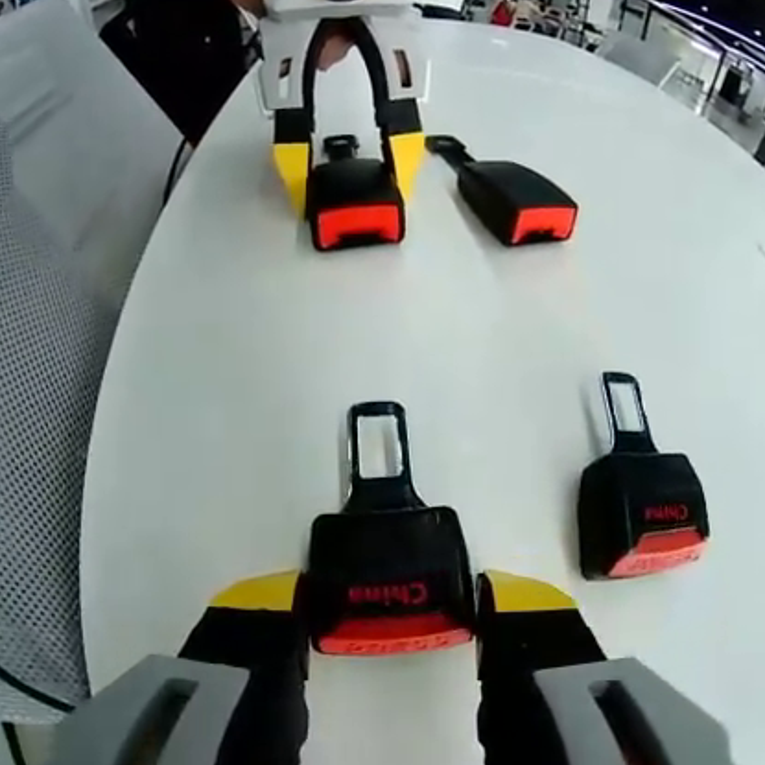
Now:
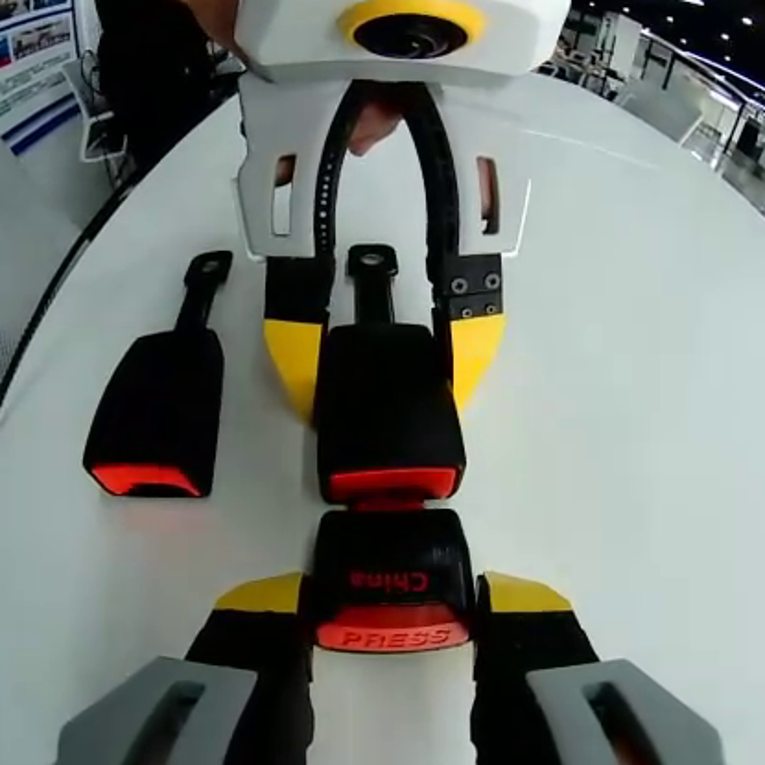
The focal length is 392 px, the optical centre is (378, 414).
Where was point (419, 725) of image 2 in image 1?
[577, 376]
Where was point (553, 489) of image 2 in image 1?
[604, 256]
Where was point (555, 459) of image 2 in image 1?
[600, 243]
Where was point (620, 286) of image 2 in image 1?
[616, 168]
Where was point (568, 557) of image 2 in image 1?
[626, 290]
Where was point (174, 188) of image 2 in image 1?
[259, 112]
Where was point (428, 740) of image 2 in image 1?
[586, 388]
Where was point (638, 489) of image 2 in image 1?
[656, 265]
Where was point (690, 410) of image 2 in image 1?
[679, 236]
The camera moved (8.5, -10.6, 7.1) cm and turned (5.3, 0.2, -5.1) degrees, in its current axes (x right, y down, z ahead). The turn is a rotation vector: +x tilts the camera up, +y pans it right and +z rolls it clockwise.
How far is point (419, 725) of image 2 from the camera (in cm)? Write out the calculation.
Match in image 1: (577, 376)
Lens distortion: too large to triangulate
Estimated depth: about 10.7 cm
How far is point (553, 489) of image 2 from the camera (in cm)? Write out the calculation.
Match in image 1: (604, 256)
Lens distortion: too large to triangulate
Estimated depth: about 15.6 cm
